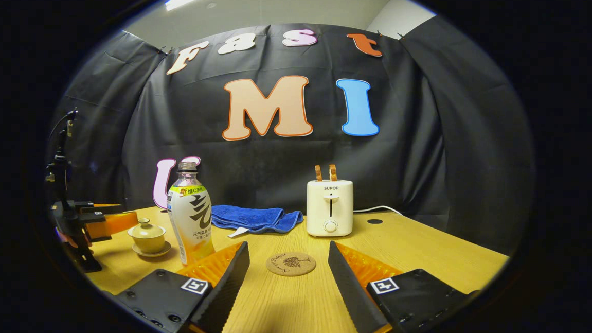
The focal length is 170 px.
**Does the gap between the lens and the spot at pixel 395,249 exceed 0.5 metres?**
no

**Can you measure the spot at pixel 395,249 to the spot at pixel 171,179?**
0.999 metres

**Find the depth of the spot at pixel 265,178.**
0.693 metres

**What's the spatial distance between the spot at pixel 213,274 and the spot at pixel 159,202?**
0.901 metres

